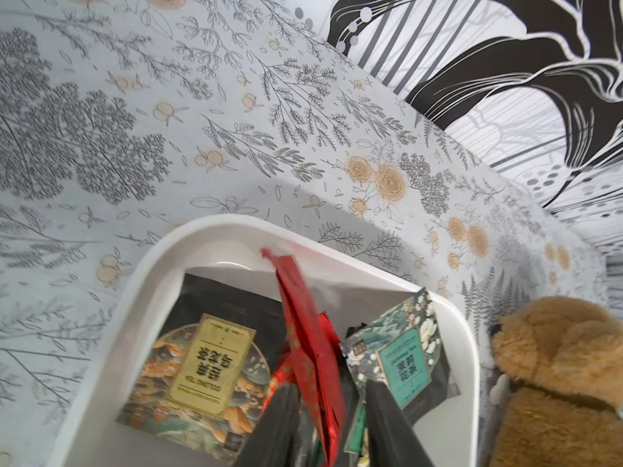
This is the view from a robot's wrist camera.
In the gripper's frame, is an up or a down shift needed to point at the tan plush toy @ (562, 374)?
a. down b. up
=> a
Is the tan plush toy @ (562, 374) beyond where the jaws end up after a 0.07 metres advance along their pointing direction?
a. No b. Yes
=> b
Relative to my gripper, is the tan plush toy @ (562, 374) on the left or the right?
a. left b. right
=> b
